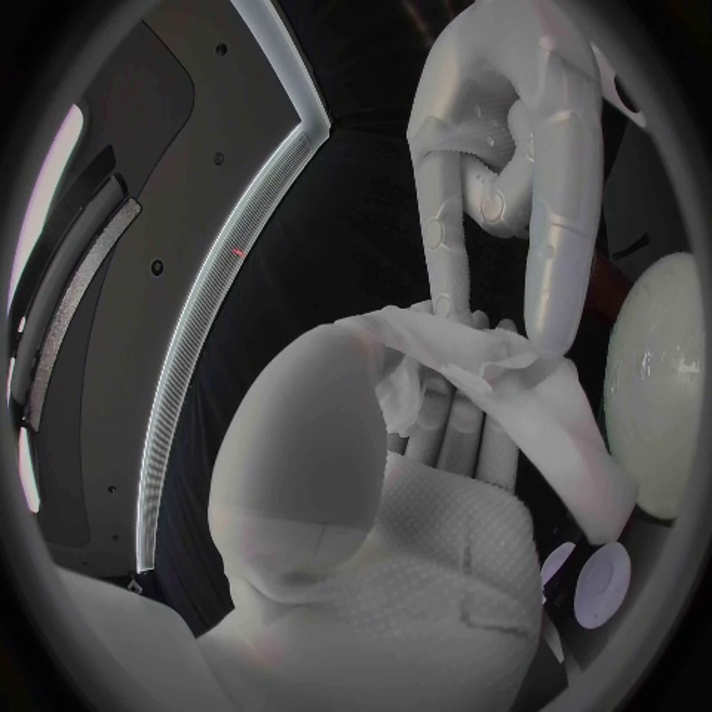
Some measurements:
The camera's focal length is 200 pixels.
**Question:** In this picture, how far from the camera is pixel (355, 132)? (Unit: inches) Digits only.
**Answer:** 41.8

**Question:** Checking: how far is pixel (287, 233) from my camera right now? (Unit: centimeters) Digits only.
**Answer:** 97.8

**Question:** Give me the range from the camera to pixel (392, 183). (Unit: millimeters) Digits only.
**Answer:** 854

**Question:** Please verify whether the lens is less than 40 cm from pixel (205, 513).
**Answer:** Nope

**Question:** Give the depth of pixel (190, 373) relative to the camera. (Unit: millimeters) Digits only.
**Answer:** 965

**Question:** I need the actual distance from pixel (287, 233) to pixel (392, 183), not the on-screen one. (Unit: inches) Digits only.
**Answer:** 23.3

